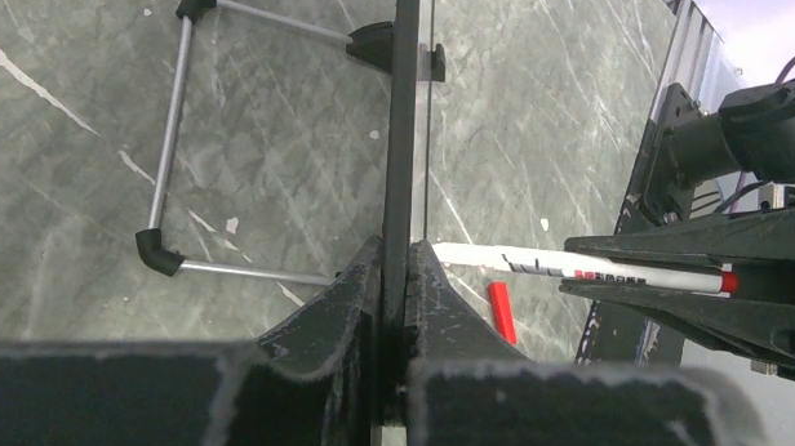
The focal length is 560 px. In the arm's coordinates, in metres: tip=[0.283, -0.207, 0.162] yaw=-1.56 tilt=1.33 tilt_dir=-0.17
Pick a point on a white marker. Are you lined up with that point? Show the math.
White marker: at (556, 264)
Going straight down, the gripper lands at: (221, 318)
Error right in the picture ≈ 0.085 m
Error up in the picture ≈ 0.013 m
Picture right, in the arm's axes = (cos(yaw), sin(yaw)) = (cos(-1.56), sin(-1.56)) = (0.011, -1.000)
Picture up, in the arm's axes = (-sin(yaw), cos(yaw)) = (1.000, 0.011)
Move = error right * picture right + error up * picture up = 0.085 * (0.011, -1.000) + 0.013 * (1.000, 0.011) = (0.014, -0.085) m
Goal = tip + move = (0.283, -0.207) + (0.014, -0.085) = (0.297, -0.292) m
Length of the move = sqrt(0.014^2 + (-0.085)^2) = 0.086 m
Lined up (within 0.02 m)? 0.086 >= 0.02, so no
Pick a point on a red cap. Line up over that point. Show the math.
Red cap: at (500, 294)
Going straight down, the gripper lands at: (221, 318)
Error right in the picture ≈ 0.180 m
Error up in the picture ≈ 0.033 m
Picture right, in the arm's axes = (cos(yaw), sin(yaw)) = (cos(-1.56), sin(-1.56)) = (0.011, -1.000)
Picture up, in the arm's axes = (-sin(yaw), cos(yaw)) = (1.000, 0.011)
Move = error right * picture right + error up * picture up = 0.180 * (0.011, -1.000) + 0.033 * (1.000, 0.011) = (0.035, -0.180) m
Goal = tip + move = (0.283, -0.207) + (0.035, -0.180) = (0.318, -0.387) m
Length of the move = sqrt(0.035^2 + (-0.180)^2) = 0.183 m
Lined up before moving (within 0.02 m)? 0.183 >= 0.02, so no
